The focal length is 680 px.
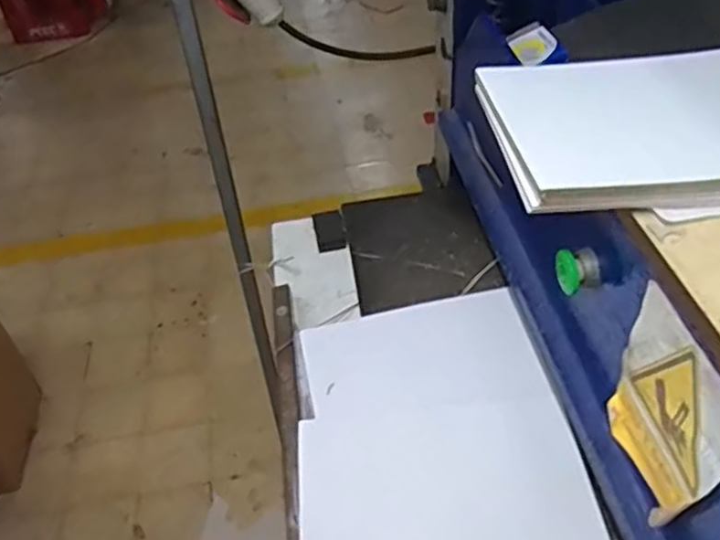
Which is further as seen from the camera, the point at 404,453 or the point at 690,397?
the point at 404,453

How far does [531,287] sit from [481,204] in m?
0.166

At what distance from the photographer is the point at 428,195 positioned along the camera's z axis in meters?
1.109

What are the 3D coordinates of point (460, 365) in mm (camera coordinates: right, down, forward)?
(124, 116, 842)

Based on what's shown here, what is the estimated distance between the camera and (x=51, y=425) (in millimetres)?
2035

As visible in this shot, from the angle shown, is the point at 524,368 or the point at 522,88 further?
the point at 524,368

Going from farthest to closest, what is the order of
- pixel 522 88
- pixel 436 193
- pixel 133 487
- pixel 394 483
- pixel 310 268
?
pixel 133 487 → pixel 436 193 → pixel 310 268 → pixel 394 483 → pixel 522 88

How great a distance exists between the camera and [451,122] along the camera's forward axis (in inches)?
39.35

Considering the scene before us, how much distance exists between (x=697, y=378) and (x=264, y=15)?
0.837m

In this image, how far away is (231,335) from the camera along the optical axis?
7.043 ft

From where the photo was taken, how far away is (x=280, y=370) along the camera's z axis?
0.857 metres

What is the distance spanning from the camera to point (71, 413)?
2.037 metres

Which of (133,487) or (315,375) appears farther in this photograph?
(133,487)

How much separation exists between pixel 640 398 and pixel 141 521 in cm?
153.3

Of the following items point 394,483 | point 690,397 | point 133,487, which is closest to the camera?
point 690,397

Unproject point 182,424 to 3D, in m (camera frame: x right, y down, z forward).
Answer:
(-0.512, 0.443, 1.966)

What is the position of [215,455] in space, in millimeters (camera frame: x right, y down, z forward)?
(-404, 515, 1908)

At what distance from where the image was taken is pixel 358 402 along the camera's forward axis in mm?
847

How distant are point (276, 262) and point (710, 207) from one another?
630 millimetres

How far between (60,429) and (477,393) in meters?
1.592

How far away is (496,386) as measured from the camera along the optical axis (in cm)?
82.4

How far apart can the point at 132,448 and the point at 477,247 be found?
53.89 inches

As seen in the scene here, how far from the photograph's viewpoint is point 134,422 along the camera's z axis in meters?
1.998
